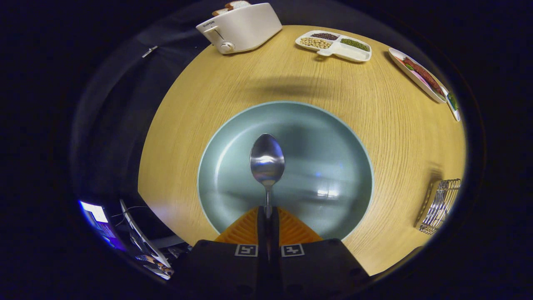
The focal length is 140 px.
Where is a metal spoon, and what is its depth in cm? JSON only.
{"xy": [267, 159], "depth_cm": 14.3}
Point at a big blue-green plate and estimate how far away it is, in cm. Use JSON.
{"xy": [322, 188], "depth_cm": 13.9}
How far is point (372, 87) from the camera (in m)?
0.143
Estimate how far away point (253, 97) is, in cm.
19.4
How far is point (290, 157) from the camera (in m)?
0.154
